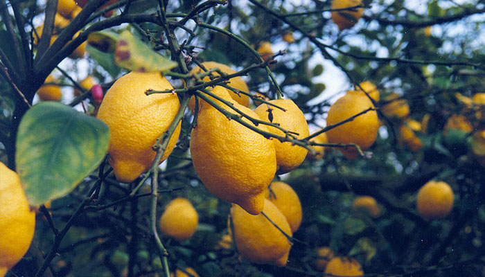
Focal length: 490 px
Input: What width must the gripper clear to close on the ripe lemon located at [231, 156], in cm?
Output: 6.7 cm
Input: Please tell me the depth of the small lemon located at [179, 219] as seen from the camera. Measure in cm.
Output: 78.6 cm
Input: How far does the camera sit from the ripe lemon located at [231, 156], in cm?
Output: 39.9 cm
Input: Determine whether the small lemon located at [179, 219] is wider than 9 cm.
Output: No
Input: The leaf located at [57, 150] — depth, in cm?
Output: 31.5 cm
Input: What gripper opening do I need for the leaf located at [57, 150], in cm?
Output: 5.5 cm
